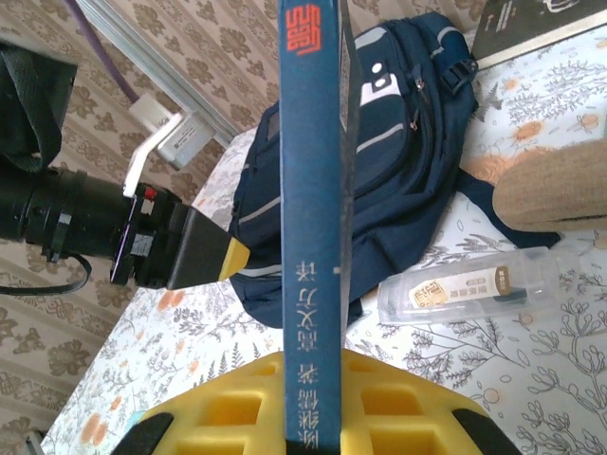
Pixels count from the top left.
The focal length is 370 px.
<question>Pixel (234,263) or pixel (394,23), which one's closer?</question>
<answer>pixel (234,263)</answer>
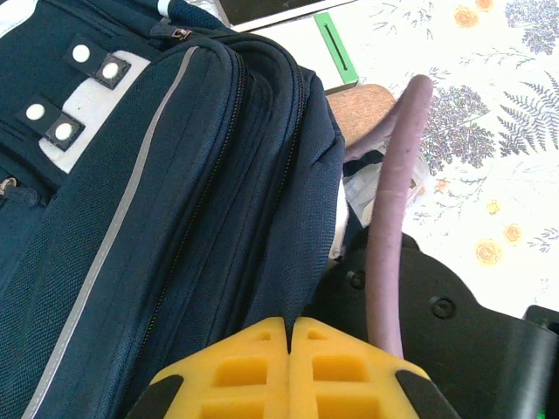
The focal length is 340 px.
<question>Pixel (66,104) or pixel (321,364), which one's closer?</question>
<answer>pixel (321,364)</answer>
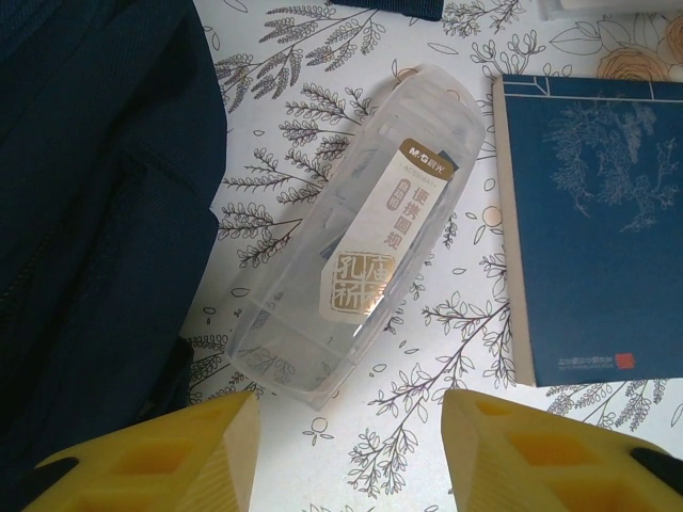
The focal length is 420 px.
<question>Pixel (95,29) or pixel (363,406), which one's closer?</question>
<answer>pixel (95,29)</answer>
